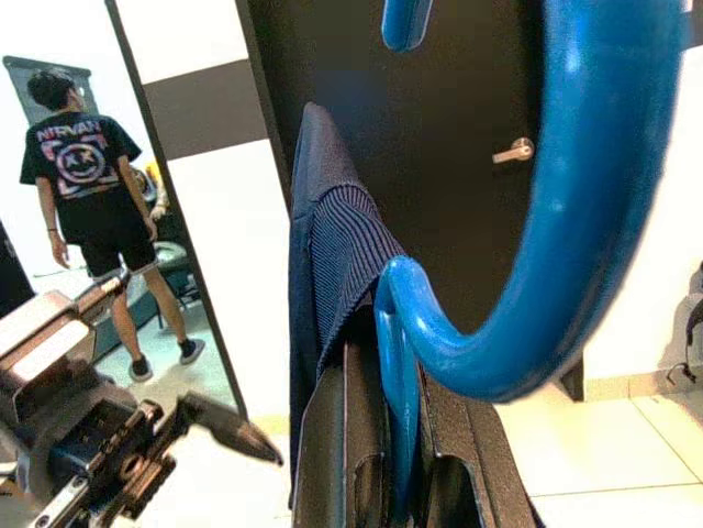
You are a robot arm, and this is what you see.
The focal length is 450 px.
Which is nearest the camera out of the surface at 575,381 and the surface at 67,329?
The surface at 67,329

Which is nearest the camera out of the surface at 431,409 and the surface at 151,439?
The surface at 431,409

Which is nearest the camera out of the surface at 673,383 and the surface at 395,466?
The surface at 395,466

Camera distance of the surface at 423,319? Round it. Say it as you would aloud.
Six centimetres

